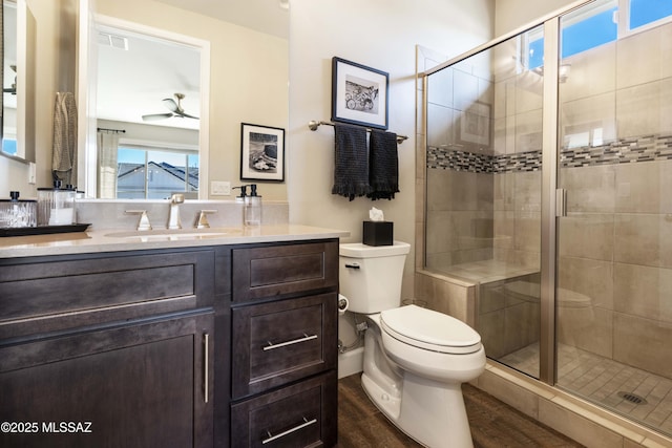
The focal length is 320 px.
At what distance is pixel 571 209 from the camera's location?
1720mm

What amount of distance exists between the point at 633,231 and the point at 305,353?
1889 mm

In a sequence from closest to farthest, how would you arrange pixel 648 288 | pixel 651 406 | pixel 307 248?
1. pixel 307 248
2. pixel 651 406
3. pixel 648 288

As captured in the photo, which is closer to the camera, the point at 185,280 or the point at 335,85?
the point at 185,280

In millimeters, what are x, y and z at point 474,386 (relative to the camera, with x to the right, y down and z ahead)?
(774, 912, 1792)

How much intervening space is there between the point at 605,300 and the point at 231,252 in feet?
7.01

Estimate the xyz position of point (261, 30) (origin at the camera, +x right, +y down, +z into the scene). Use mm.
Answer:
(-373, -972, 1609)

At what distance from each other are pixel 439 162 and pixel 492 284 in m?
0.88

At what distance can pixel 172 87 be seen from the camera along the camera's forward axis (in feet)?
4.72

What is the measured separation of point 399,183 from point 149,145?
144 centimetres

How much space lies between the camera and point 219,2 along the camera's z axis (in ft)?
4.92

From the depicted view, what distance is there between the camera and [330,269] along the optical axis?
122cm

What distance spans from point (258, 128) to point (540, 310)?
5.70 feet

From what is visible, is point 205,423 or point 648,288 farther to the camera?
point 648,288

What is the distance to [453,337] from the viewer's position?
4.20 ft

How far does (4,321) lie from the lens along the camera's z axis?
72 cm

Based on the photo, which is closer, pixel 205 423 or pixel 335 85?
pixel 205 423

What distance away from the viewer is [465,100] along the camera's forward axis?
2.25 meters

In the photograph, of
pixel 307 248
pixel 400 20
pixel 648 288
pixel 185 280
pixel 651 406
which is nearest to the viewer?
pixel 185 280

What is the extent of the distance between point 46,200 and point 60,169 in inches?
7.6

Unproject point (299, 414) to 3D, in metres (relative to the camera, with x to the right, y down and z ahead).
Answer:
(-0.13, 0.70, 1.17)

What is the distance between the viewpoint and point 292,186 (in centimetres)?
171

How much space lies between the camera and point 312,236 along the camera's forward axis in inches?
46.0
